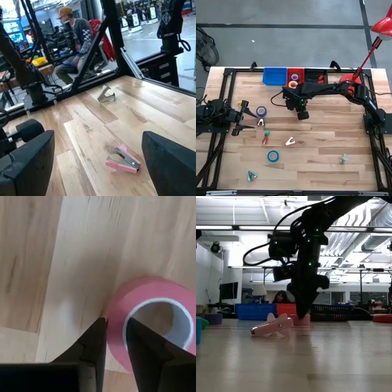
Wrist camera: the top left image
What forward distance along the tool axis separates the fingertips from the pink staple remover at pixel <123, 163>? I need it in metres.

0.177

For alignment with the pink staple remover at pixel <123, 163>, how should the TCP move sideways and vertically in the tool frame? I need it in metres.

right: 0.057, down: 0.140

